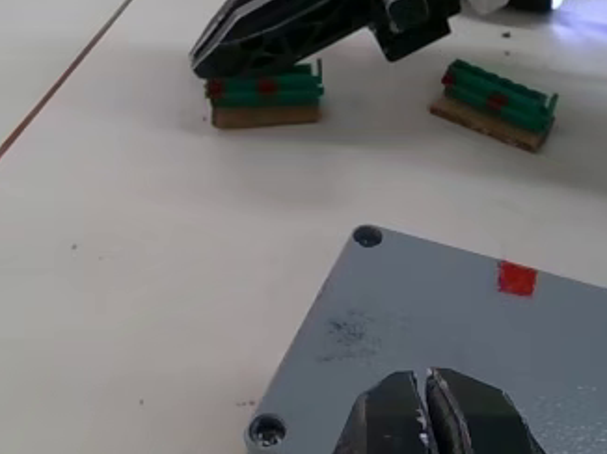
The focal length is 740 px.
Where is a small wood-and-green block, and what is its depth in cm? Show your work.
Position in the image: (486, 103)
Opposite edges: (444, 87), (550, 126)
Size in pixels = √((550 − 444)² + (126 − 87)²) = 113 px
Actual size ≈ 4.7 cm
Distance from the camera = focal length × actual size ÷ size in pixels = 740 × 4.7 ÷ 113 = 30.8 cm
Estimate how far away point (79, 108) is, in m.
0.314
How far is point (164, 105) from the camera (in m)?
0.315
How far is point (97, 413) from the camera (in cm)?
22.1
